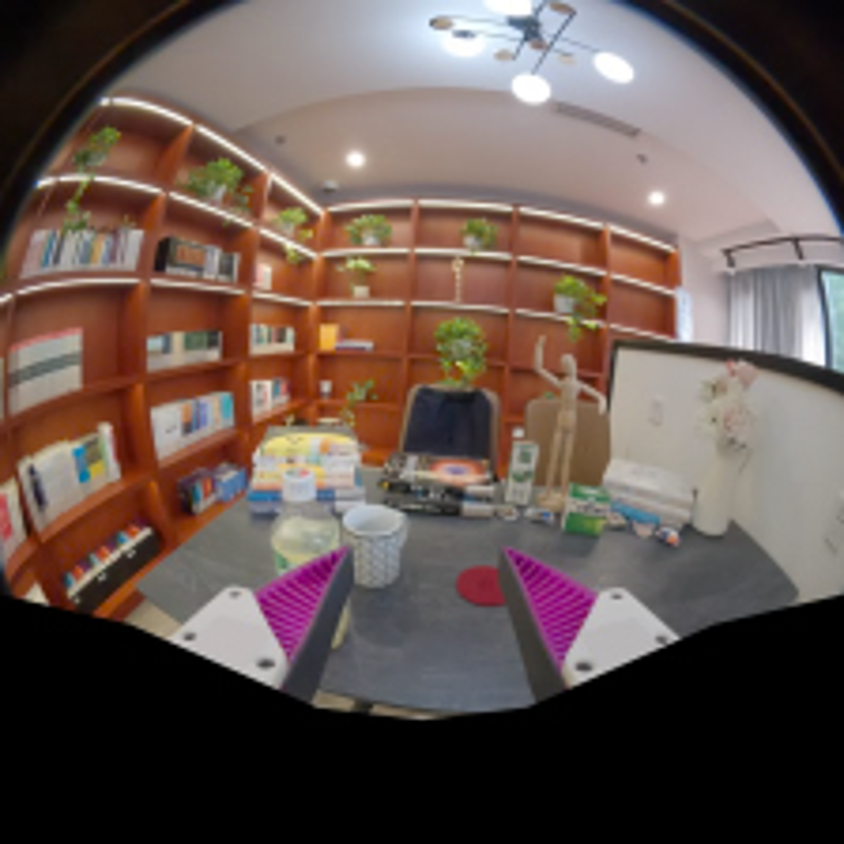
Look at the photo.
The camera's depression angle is 14°.
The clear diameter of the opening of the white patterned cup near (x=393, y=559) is 2.7 inches.
